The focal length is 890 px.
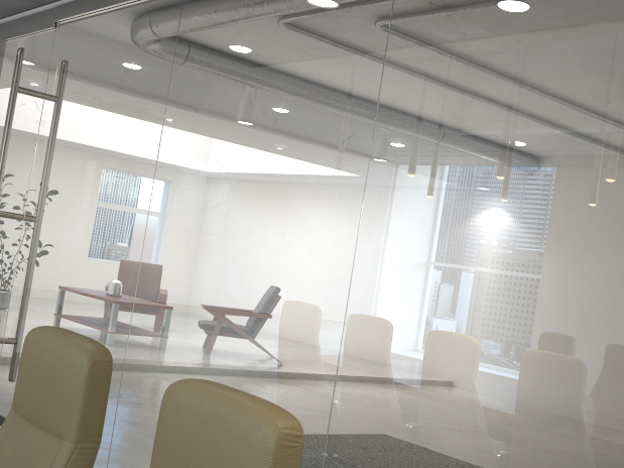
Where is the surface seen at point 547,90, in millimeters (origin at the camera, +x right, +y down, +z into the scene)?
(923, -562, 3479)

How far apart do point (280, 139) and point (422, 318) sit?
144 centimetres

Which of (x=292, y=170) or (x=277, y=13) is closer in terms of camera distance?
(x=292, y=170)

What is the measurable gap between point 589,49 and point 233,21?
252 centimetres

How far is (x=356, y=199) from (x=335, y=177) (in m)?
0.21

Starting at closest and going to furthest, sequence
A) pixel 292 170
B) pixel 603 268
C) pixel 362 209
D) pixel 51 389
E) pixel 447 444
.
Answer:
pixel 51 389, pixel 603 268, pixel 447 444, pixel 362 209, pixel 292 170

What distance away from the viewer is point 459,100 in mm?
3830

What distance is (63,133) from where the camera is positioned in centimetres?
694

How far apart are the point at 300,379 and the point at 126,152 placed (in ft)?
8.06

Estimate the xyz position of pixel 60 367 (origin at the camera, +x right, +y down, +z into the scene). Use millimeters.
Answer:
(-659, 351, 2362)

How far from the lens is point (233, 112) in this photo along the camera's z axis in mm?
5160

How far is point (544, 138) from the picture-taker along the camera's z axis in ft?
11.3

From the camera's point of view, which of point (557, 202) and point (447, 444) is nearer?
point (557, 202)

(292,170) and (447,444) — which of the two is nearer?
(447,444)

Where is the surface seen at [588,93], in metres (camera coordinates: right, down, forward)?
(1.04, -0.53, 3.33)

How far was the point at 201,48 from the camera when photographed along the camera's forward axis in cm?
554

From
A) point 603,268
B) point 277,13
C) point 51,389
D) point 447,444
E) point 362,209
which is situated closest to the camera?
point 51,389

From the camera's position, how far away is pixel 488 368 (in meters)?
3.51

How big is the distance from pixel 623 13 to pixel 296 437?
2292 millimetres

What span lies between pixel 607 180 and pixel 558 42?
24.2 inches

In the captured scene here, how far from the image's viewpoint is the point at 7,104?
26.0ft

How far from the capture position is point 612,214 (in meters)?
3.18

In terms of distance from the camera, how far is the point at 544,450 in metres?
3.26
